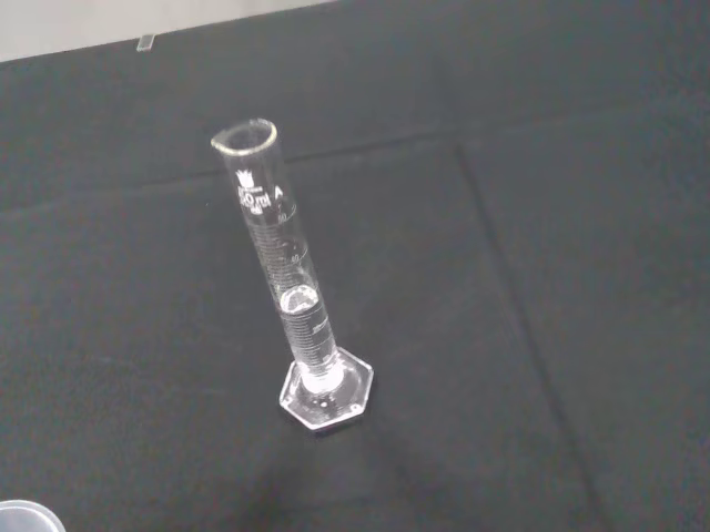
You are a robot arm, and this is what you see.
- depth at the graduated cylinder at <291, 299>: 367 mm
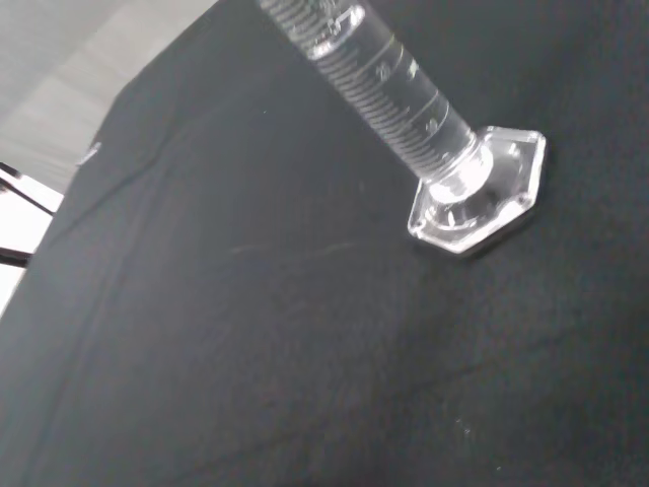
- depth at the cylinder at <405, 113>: 214 mm
